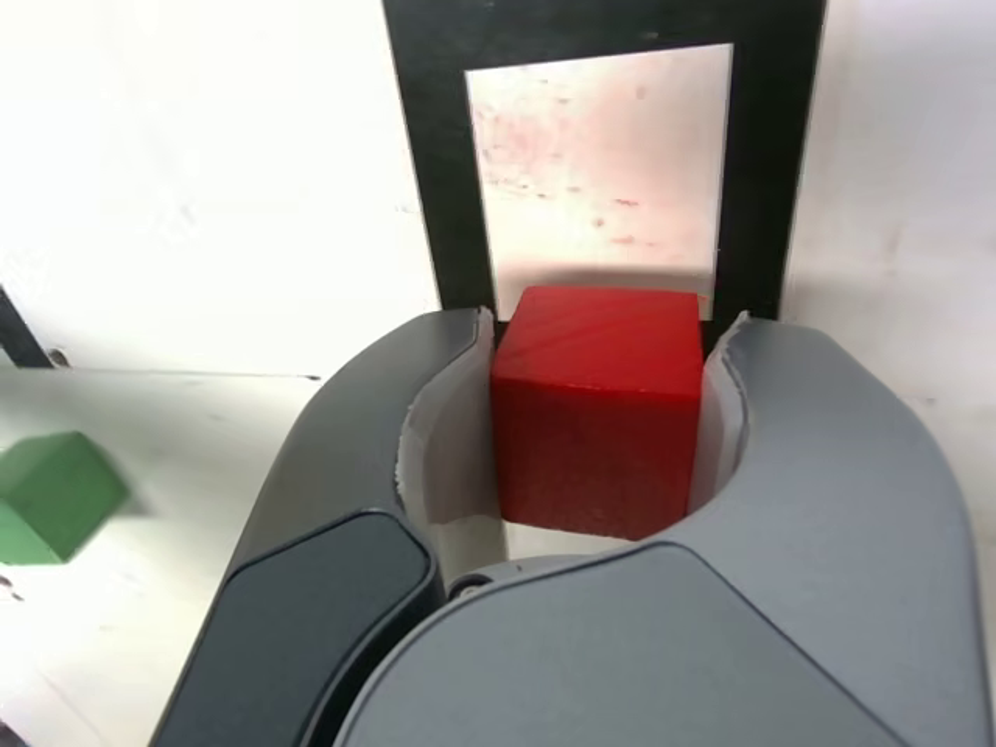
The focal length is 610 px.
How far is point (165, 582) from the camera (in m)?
0.325
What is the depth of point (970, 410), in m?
0.171
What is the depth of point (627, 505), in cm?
12.3
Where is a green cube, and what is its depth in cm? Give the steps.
Location: (55, 495)
Edges: (65, 433), (65, 562)
Apparent span = 562 - 433 = 129 px
True span: about 5.4 cm
Depth = focal length * true span / apparent span = 610 * 5.4 / 129 = 25.5 cm
